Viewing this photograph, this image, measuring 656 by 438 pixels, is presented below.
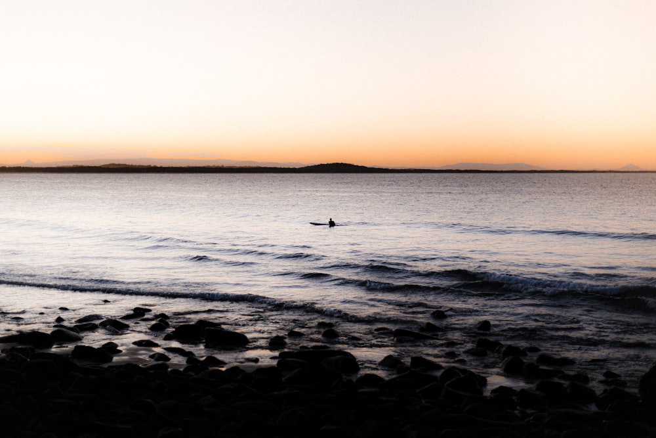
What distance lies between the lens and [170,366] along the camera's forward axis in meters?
10.9

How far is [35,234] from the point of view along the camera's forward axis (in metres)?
37.9

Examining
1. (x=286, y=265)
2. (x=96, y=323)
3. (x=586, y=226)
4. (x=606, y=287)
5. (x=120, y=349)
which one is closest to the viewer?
(x=120, y=349)

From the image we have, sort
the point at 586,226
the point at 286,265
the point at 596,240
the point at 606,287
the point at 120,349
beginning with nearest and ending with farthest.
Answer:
1. the point at 120,349
2. the point at 606,287
3. the point at 286,265
4. the point at 596,240
5. the point at 586,226

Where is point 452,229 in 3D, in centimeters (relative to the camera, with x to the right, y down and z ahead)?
(927, 78, 4031)

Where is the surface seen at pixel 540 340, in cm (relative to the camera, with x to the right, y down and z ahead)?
(510, 292, 1306)

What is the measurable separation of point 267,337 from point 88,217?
44156 mm

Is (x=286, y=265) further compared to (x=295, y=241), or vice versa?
(x=295, y=241)

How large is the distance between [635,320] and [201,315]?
12.1 m

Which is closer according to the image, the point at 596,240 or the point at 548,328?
the point at 548,328

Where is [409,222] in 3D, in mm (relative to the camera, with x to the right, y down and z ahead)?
(7103, 285, 47281)

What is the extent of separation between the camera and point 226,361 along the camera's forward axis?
37.2 feet

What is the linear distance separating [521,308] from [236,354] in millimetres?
9128

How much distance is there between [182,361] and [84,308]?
6.87 meters

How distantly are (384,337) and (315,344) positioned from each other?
5.93 feet

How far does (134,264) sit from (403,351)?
16948mm

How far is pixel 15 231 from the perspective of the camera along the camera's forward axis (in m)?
39.9

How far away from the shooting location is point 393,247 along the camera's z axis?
31.0 metres

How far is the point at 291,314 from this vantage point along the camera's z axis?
15.9m

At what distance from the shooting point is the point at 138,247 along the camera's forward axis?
103 feet

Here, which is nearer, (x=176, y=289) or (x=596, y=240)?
(x=176, y=289)

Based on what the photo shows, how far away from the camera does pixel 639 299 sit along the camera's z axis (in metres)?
16.6

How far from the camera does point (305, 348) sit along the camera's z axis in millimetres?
11953
